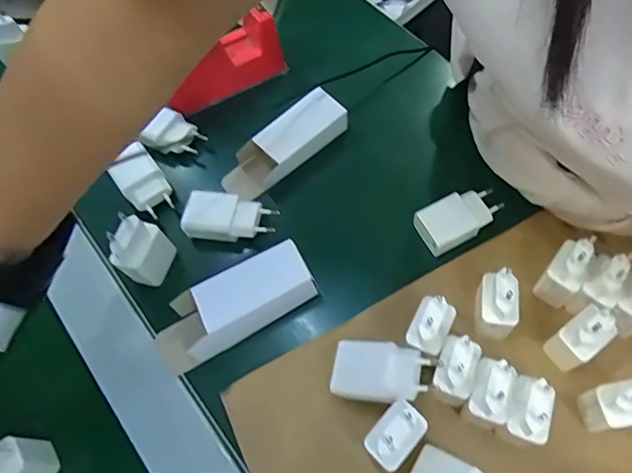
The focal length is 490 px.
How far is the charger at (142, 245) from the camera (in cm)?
40.5
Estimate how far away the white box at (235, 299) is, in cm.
40.3
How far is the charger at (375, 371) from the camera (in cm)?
36.4
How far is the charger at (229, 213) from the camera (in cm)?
44.6
